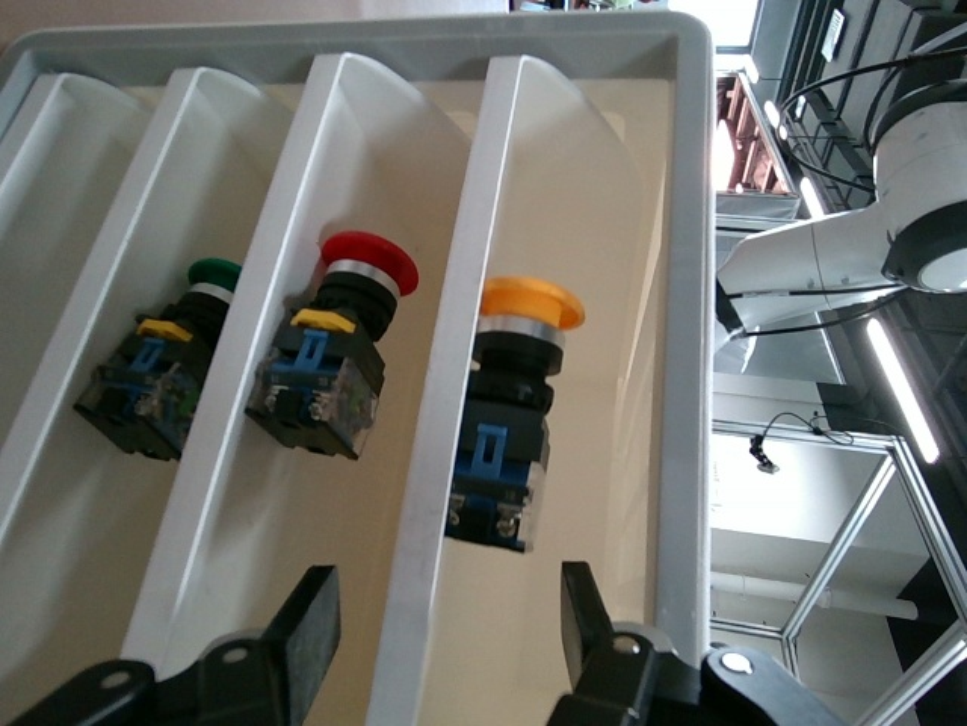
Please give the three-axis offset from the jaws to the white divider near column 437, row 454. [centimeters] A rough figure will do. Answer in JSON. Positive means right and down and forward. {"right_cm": 0, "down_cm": -4, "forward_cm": -1}
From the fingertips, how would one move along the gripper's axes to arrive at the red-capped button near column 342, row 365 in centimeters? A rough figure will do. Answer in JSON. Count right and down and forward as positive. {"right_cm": -4, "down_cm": -6, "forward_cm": 3}
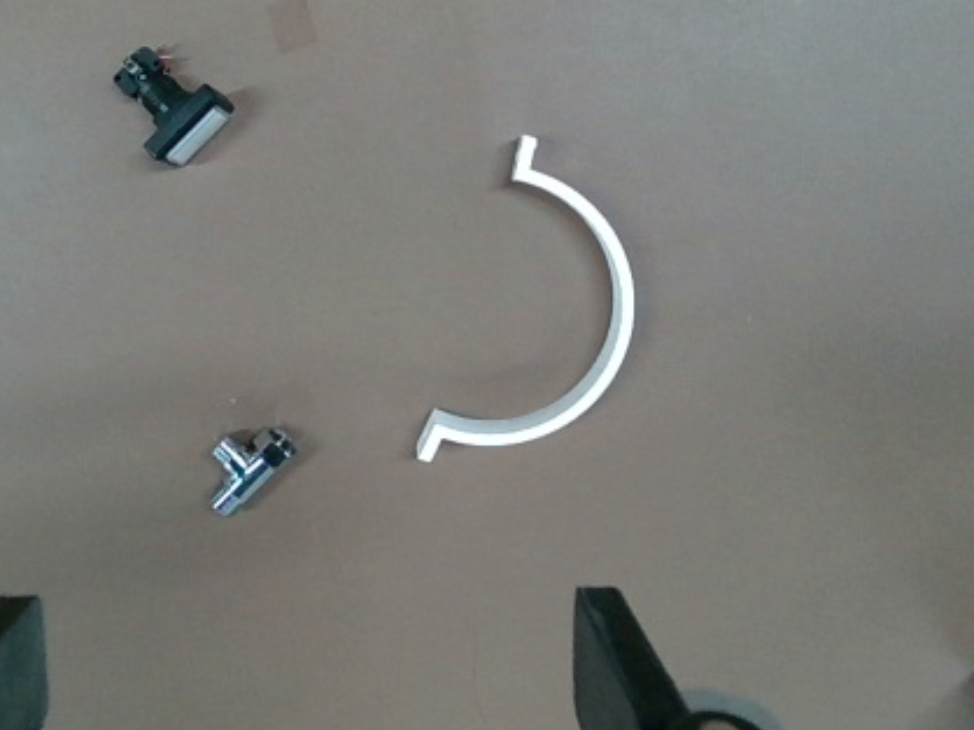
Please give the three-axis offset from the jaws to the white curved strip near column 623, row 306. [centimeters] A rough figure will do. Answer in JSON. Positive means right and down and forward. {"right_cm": 15, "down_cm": -1, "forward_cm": 35}
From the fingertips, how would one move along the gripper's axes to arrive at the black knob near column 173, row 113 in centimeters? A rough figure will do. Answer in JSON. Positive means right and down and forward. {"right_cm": -10, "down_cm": -12, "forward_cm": 35}
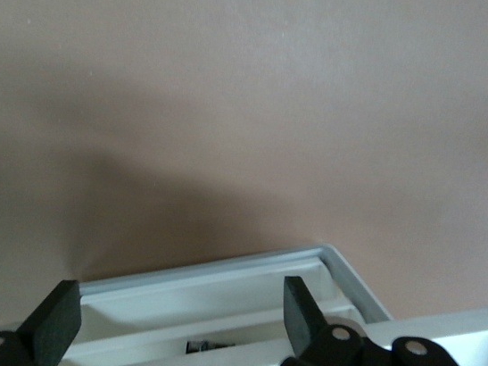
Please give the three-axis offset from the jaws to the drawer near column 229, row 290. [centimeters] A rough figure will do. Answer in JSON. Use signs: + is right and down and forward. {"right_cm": 3, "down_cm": 9, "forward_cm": 17}
